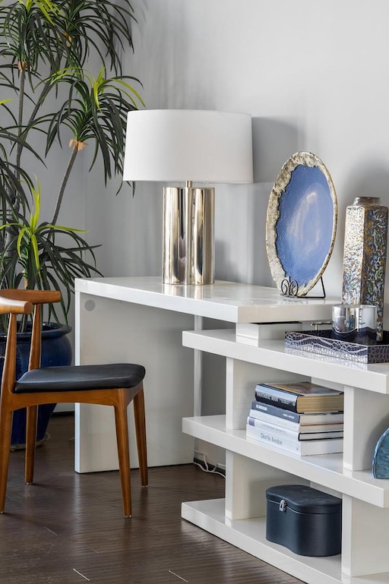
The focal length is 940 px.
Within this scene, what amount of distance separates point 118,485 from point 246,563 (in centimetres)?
92

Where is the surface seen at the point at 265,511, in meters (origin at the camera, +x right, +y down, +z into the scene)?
(0.22, 0.69, 2.97)

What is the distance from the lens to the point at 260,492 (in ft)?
9.65

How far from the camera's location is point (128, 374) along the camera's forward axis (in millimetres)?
3103

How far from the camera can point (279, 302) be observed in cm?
281

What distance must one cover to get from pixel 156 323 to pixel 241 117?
2.99ft

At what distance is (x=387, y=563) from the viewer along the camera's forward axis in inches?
95.4

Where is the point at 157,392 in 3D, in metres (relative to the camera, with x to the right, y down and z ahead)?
(-0.15, 0.40, 3.77)

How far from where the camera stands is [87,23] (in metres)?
4.86

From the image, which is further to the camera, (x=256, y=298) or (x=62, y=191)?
(x=62, y=191)

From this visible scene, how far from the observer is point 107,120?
428 centimetres

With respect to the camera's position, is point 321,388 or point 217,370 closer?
point 321,388

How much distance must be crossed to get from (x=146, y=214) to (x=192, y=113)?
1179mm

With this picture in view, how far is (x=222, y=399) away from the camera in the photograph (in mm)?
3758

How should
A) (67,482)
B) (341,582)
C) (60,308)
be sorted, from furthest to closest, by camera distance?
(60,308), (67,482), (341,582)

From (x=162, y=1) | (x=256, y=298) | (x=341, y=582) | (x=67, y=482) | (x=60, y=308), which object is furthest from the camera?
(x=60, y=308)

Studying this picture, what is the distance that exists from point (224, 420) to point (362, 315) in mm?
753

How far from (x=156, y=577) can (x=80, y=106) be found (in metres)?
2.97

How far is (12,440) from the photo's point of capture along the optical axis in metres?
4.02

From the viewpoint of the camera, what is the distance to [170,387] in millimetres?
3785

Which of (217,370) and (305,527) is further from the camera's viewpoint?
(217,370)

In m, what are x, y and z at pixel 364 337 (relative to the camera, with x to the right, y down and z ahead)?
(0.45, 0.12, 2.49)

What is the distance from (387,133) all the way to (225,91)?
105 cm
